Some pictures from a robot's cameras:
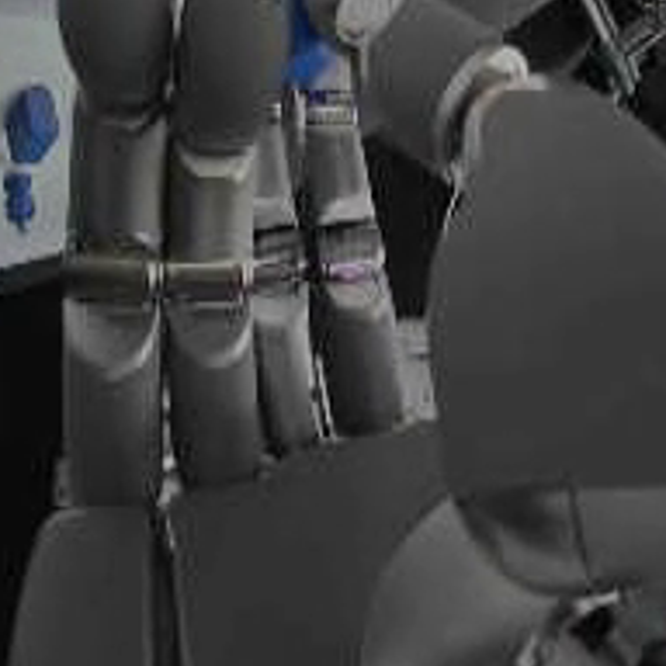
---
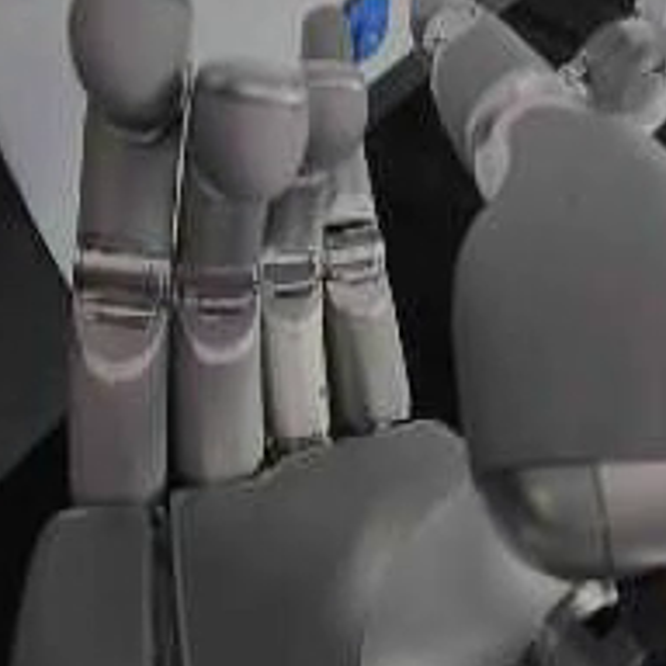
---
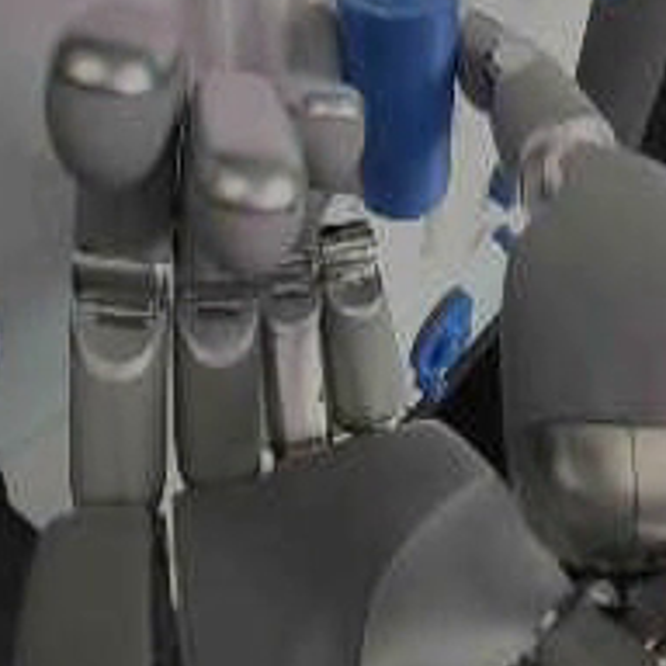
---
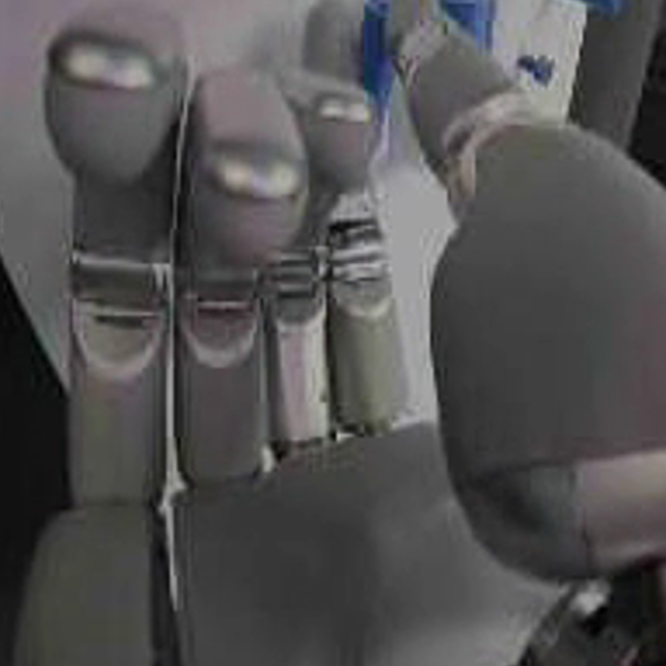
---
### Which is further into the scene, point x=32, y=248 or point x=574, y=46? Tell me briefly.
I think point x=574, y=46.

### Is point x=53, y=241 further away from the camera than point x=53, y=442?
no

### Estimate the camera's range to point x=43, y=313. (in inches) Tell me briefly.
Maybe 4.7 inches.

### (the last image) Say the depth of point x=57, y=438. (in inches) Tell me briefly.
The depth is 5.9 inches.

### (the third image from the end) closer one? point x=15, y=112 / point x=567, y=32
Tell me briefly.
Point x=15, y=112 is closer.

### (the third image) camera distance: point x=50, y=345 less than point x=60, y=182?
no

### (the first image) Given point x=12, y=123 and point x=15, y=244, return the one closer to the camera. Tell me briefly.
I'd say point x=12, y=123.

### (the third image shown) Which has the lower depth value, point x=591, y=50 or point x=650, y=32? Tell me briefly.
Looks like point x=591, y=50.

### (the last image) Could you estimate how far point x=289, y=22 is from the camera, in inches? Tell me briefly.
Somewhere near 4.9 inches.

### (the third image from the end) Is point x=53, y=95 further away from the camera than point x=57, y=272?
no

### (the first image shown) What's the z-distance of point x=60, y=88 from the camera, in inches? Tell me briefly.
The depth is 6.5 inches.

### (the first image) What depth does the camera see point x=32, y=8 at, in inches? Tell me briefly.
I'd estimate 4.7 inches.

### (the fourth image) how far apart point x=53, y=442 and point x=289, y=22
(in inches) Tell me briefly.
Approximately 5.4 inches.

